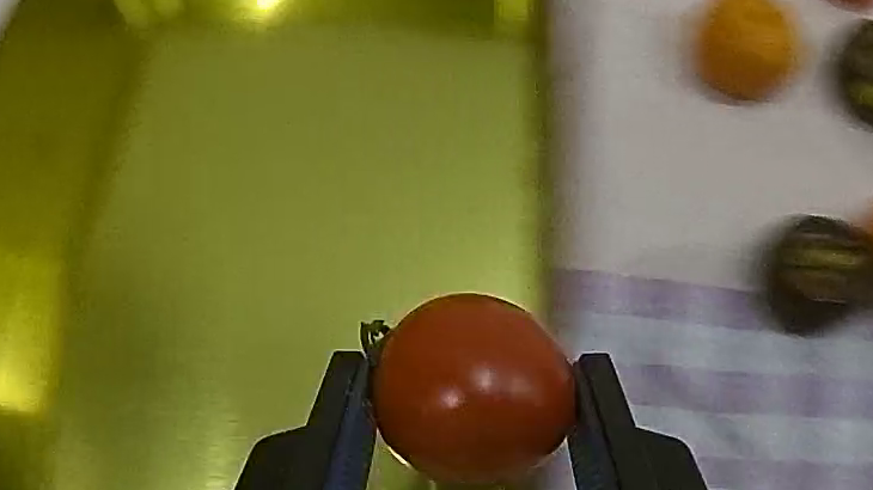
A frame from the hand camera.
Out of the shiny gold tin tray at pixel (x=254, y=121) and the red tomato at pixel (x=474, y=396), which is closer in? The red tomato
